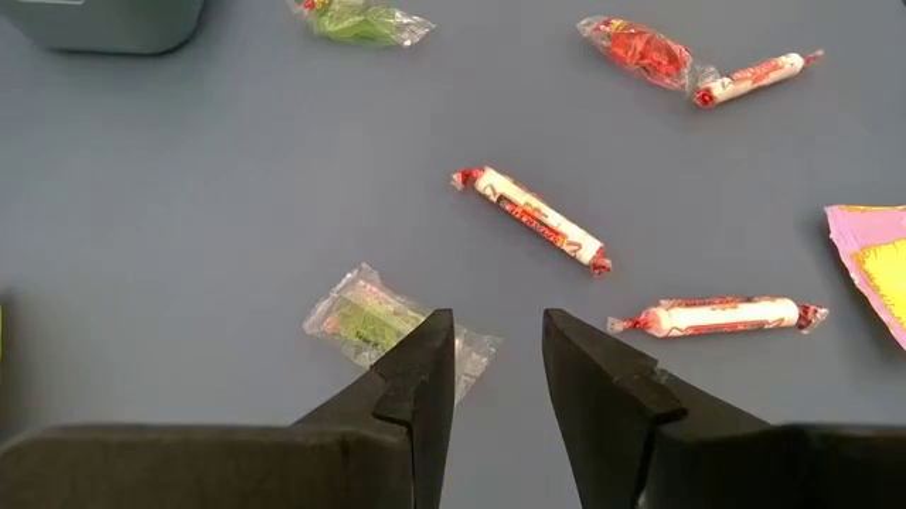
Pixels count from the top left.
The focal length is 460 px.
Give me the fingertip distance to the wrapper located at (x=363, y=317).
[A] 8.6 cm
[B] 4.1 cm
[C] 17.9 cm
=> [A]
how much do we shift the wrist sideways to center the fingers on the teal bin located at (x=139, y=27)
[A] 16.7 cm to the left
[B] 16.7 cm to the right
=> [A]
how far in front of the tool tip is the teal bin, along the approach
[A] 8.2 cm
[B] 15.2 cm
[C] 28.0 cm
=> [B]
Compute the up-down displacement of the teal bin from the gripper's pointing axis in the tool frame.
[A] 8.7 cm down
[B] 8.7 cm up
=> [B]
